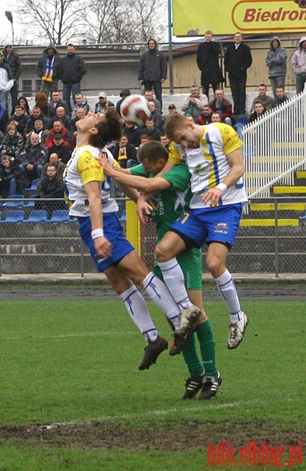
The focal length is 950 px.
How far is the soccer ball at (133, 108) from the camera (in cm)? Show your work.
Opposite edges: (137, 94), (137, 126)
Physical size ≈ 28.5 cm
Apparent size = 126 - 94 = 32 px
Depth = focal length · physical size / apparent size = 950 · 28.5 / 32 = 846.1 cm
